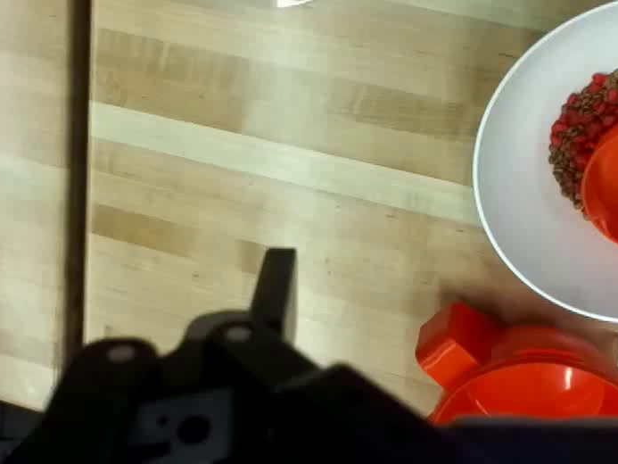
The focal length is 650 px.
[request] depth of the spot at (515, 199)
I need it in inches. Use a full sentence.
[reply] The estimated depth of the spot at (515, 199) from the camera is 14.8 in.
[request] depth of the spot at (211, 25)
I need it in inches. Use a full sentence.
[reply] The estimated depth of the spot at (211, 25) from the camera is 17.0 in.
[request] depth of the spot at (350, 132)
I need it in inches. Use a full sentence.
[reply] The estimated depth of the spot at (350, 132) from the camera is 17.0 in.
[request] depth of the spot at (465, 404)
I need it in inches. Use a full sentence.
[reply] The estimated depth of the spot at (465, 404) from the camera is 15.7 in.
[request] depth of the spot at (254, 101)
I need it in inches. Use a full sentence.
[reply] The estimated depth of the spot at (254, 101) from the camera is 17.4 in.
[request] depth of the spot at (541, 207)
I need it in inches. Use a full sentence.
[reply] The estimated depth of the spot at (541, 207) from the camera is 15.2 in.
